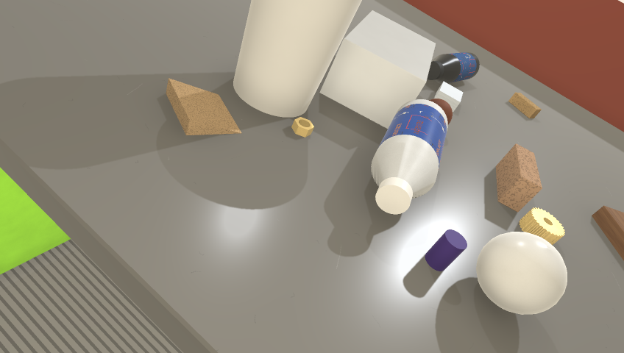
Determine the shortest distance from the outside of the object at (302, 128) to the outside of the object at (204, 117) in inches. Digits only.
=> 2.4
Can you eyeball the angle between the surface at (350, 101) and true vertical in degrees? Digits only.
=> 0
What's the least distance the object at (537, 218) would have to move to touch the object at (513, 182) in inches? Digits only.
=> 0.4
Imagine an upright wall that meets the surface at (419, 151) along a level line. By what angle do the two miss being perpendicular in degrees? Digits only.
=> 28
